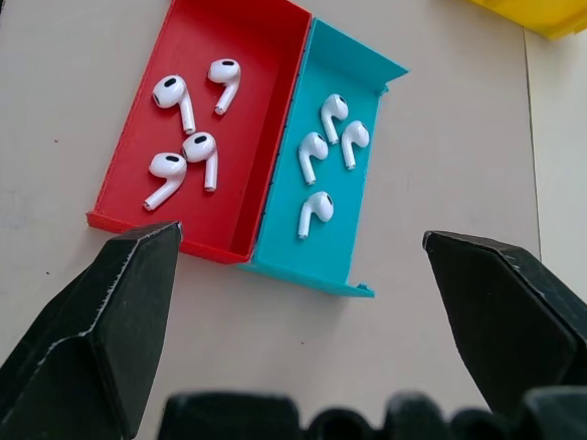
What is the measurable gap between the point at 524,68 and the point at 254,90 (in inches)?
10.57

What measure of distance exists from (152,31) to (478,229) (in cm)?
25.9

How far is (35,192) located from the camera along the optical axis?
0.18 metres

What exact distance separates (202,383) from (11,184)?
0.13 m

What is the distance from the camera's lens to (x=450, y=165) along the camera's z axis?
29.9 cm

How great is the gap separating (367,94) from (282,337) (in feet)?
0.56

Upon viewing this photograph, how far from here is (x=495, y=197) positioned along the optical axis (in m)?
0.31

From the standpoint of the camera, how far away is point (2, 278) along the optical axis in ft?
0.55

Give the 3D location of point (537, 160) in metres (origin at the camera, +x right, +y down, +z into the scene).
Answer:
(0.208, -0.051, 0.343)

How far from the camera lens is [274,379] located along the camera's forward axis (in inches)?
8.40

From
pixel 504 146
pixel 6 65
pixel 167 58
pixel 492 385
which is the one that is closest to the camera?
pixel 492 385

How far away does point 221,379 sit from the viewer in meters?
0.20

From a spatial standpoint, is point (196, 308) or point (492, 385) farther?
point (196, 308)

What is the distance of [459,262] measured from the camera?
0.293 feet

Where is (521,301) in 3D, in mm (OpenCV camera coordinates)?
(39, 14, 70)

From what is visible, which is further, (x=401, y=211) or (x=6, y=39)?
(x=401, y=211)

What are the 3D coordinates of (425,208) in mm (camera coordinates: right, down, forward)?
(92, -8, 280)

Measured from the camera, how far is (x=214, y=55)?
0.23 m

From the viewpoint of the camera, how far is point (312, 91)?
0.829 ft

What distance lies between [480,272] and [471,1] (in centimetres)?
35.1

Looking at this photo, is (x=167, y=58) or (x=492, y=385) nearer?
(x=492, y=385)

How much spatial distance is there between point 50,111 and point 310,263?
0.514 feet

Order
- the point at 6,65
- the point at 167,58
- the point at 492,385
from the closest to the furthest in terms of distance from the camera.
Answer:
the point at 492,385 < the point at 6,65 < the point at 167,58
